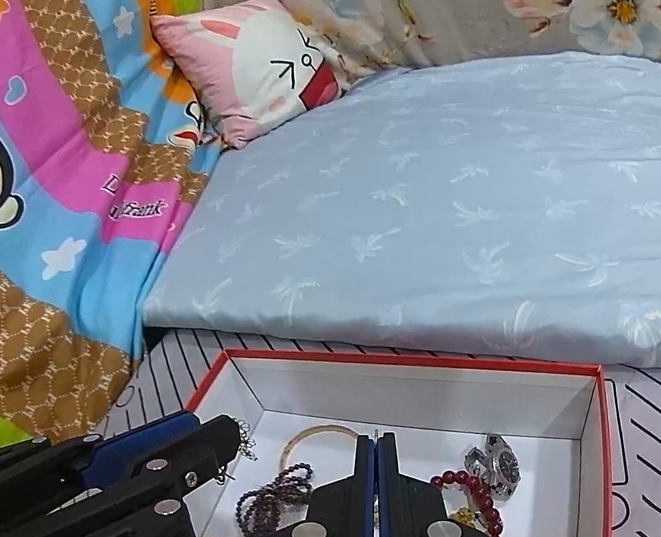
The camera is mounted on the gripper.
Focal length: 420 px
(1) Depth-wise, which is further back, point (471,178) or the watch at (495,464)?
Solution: Point (471,178).
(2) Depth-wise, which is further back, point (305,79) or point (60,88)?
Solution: Point (305,79).
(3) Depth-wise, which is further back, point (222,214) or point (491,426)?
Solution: Point (222,214).
